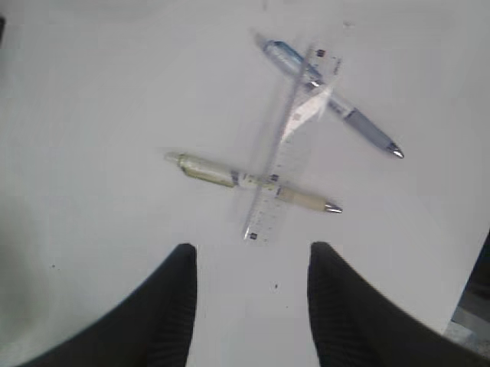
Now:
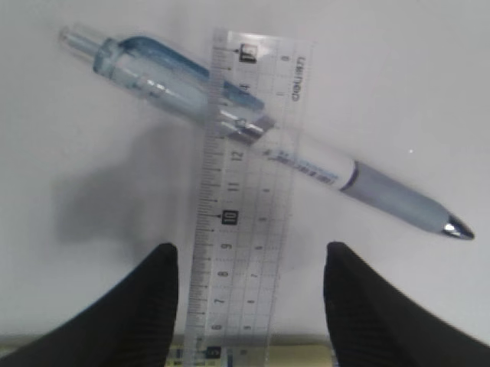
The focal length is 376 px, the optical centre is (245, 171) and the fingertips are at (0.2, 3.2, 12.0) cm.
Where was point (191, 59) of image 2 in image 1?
[298, 52]
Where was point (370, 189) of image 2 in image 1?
[357, 119]
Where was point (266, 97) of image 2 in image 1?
[322, 71]
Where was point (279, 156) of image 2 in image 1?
[322, 96]
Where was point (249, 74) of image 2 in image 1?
[318, 61]
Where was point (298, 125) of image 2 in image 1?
[332, 86]
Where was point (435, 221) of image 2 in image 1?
[384, 142]
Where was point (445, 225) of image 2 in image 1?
[388, 145]
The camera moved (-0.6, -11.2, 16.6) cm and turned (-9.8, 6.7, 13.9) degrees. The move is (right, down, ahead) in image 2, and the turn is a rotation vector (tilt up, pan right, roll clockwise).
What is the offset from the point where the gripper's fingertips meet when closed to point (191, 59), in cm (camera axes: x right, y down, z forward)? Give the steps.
Match in image 1: (298, 52)
Lens distortion: small
With the camera's turn undone = (298, 52) rotated by (9.8, -6.7, -13.9) degrees = (216, -27)
Shift in y = -27 - 59 = -86 px
Pixels from centre = -27 - 171 = -198 px
Depth = (focal length × move down - pixels from centre × move ahead) / shift = (376 × (-11.2) - (-198) × 16.6) / (-86) = (-4211.2 - (-3286.8)) / (-86) = -924.4 / (-86) = 10.7 cm
Right of the camera = (x - centre x) × depth / focal length = (191 - 245) × 10.7 / 376 = -1.5 cm
Down from the camera = (y - centre y) × depth / focal length = (59 - 171) × 10.7 / 376 = -3.2 cm
From the fingertips = (right, down, depth) - fingertips = (-1.5, -3.2, 10.7) - (0.2, 3.2, 12.0) = (-1.7, -6.4, -1.3) cm
Would the fingertips close on that exact spot? no
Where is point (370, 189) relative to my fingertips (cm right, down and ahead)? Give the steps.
Match in image 1: (357, 119)
Lens distortion: small
With the camera's turn undone = (357, 119) rotated by (9.8, -6.7, -13.9) degrees = (291, 33)
Shift in y = 33 - 189 = -156 px
Pixels from centre = 33 - 171 = -138 px
Depth = (focal length × move down - pixels from centre × move ahead) / shift = (376 × (-11.2) - (-138) × 16.6) / (-156) = (-4211.2 - (-2290.8)) / (-156) = -1920.4 / (-156) = 12.3 cm
Right of the camera = (x - centre x) × depth / focal length = (370 - 245) × 12.3 / 376 = 4.1 cm
Down from the camera = (y - centre y) × depth / focal length = (189 - 171) × 12.3 / 376 = 0.6 cm
From the fingertips = (right, down, depth) - fingertips = (4.1, 0.6, 12.3) - (0.2, 3.2, 12.0) = (3.9, -2.6, 0.3) cm
Would the fingertips close on that exact spot? no
